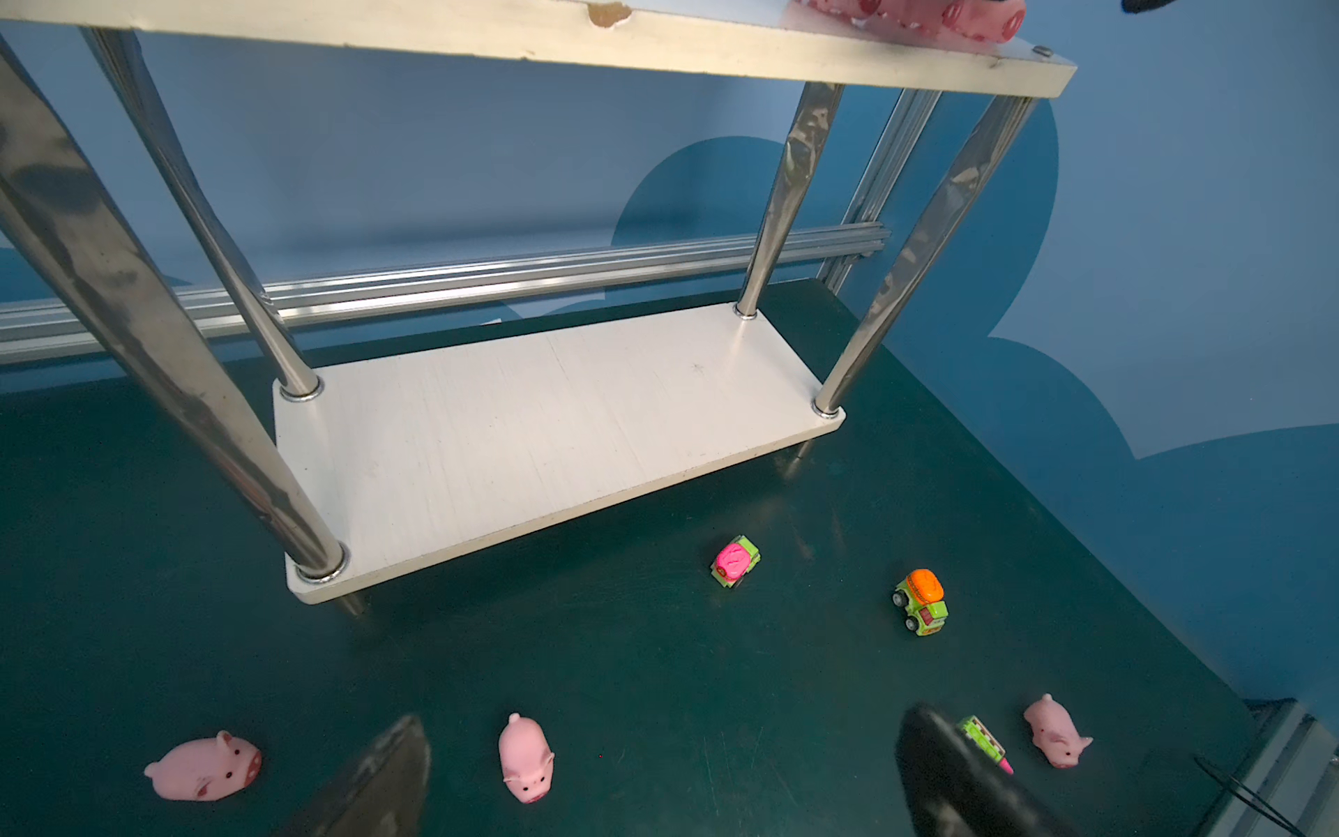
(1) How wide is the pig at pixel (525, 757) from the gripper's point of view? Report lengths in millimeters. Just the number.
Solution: 34
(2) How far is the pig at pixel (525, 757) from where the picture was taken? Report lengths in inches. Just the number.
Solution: 12.0
